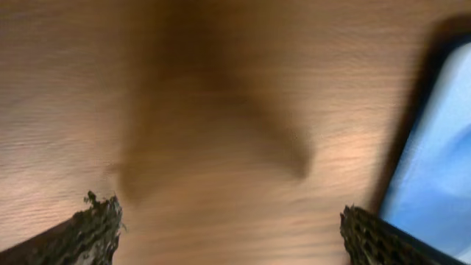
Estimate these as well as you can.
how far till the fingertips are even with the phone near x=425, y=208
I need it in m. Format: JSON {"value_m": 0.023}
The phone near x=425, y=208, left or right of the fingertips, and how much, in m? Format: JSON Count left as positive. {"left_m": -0.100}
